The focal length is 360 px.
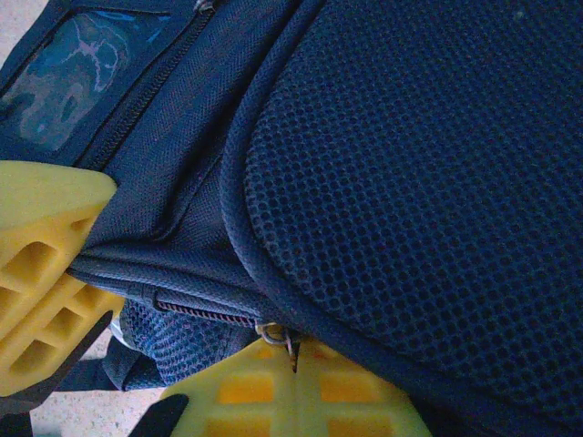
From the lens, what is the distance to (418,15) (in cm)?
9.6

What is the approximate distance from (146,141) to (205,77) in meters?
0.028

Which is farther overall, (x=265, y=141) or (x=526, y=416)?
(x=265, y=141)

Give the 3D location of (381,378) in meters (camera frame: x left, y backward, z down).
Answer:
(-0.016, -0.066, 0.029)

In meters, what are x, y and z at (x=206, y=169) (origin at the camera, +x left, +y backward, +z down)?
(0.025, -0.103, -0.015)

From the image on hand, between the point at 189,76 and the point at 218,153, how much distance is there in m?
0.034

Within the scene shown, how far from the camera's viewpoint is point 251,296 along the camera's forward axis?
82mm

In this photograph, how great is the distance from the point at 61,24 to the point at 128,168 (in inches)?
5.63

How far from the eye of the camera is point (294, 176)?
8.3 centimetres

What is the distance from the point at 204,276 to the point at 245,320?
0.59 inches

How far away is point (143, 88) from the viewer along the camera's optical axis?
0.132 m

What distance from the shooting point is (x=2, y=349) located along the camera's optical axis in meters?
0.095

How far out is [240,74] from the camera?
0.104m

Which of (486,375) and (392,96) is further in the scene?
(392,96)

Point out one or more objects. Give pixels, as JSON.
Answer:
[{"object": "mesh back panel", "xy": [428, 182]}]

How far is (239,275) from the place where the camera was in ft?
0.276

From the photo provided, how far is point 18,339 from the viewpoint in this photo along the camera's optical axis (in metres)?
0.097
